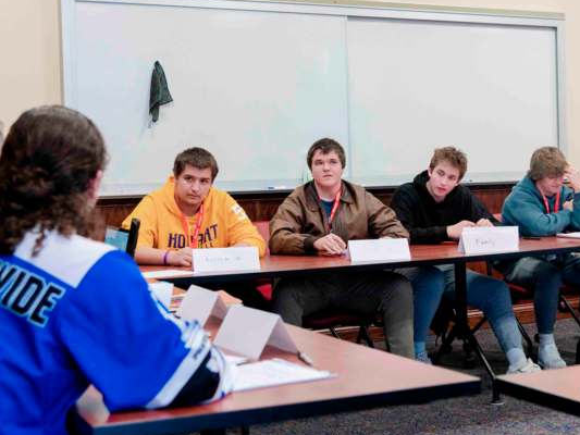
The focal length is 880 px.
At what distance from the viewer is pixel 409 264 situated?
145 inches

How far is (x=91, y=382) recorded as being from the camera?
1436 mm

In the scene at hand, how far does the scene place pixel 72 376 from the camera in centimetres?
147

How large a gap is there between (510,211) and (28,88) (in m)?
2.71

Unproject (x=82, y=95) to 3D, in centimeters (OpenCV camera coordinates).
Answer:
(-115, -68, 491)

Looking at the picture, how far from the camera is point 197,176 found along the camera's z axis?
13.0 feet

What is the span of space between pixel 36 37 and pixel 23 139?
3.55 m

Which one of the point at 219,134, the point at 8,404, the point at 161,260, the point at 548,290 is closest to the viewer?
the point at 8,404

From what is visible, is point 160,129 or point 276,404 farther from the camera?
point 160,129

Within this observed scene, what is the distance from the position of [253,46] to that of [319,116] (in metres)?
0.61

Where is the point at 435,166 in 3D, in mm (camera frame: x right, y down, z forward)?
(737, -256, 4402)

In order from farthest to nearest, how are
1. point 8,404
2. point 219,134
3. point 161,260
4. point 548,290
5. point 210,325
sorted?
point 219,134 > point 548,290 > point 161,260 > point 210,325 > point 8,404

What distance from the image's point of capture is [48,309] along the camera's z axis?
1.43 meters

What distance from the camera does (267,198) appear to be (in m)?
5.37

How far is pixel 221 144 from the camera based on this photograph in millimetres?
5271

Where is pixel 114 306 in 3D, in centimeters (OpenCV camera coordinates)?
(-28, 14, 142)

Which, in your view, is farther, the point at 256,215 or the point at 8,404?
the point at 256,215

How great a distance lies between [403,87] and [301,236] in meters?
2.08

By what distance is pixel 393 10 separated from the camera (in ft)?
18.6

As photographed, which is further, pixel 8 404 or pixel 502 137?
pixel 502 137

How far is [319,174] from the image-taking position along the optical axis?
416cm

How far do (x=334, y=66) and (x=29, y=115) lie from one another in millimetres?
4100

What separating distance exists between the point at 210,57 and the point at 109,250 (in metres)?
3.87
